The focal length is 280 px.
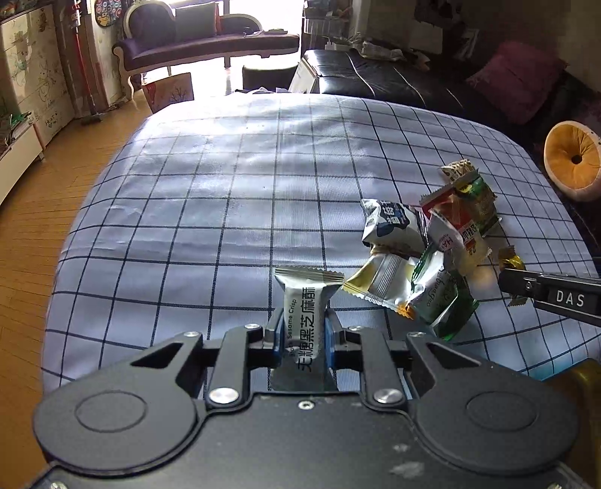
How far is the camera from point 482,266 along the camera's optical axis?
0.222 metres

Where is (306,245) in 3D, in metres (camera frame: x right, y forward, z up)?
(-0.001, 0.220, 0.001)

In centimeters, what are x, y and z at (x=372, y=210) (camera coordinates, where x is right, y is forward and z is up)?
(5.2, 22.1, 2.9)

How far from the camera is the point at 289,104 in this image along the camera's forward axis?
1.149ft

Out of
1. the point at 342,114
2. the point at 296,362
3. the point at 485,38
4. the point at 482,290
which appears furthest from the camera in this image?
the point at 485,38

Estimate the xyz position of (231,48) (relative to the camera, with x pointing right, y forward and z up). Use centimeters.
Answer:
(-63.5, 183.0, 163.1)

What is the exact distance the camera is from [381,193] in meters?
0.264

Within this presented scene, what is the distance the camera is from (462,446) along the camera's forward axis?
1.51 inches

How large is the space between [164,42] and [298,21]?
4.104 feet

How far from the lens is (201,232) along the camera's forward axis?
0.218m

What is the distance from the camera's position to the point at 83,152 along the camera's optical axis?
1.360m

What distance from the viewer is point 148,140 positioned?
0.292 meters

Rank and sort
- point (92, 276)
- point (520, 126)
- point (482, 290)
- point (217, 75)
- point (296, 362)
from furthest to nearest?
point (217, 75) > point (520, 126) > point (482, 290) > point (92, 276) > point (296, 362)

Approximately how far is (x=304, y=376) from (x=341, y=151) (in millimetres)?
245

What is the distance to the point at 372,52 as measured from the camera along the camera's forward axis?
4.689 ft

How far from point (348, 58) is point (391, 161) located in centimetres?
162.7

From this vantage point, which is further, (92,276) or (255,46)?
(255,46)

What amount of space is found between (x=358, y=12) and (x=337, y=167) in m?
2.007

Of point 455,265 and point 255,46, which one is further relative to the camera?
point 255,46

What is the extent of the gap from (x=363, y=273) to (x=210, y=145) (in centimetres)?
22.1

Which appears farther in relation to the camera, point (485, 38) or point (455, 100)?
point (485, 38)

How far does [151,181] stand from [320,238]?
181 mm

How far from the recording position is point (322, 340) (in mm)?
125
